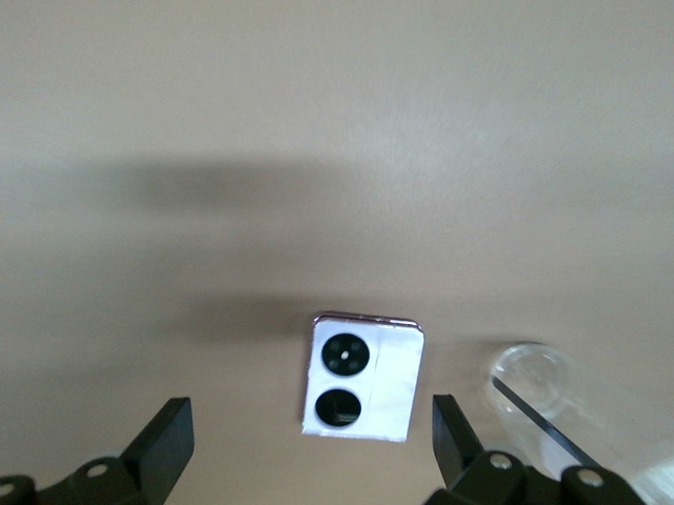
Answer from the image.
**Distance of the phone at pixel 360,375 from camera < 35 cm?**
yes

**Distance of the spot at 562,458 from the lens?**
26.4 cm

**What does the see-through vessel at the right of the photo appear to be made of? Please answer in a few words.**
Clear glass or plastic

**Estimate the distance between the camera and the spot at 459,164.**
25.8 cm

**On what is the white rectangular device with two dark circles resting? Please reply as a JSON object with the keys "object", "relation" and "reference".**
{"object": "white rectangular device", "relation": "on", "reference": "plain beige surface"}

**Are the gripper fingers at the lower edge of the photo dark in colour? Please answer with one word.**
Yes

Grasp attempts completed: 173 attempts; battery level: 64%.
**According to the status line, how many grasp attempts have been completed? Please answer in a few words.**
173 attempts

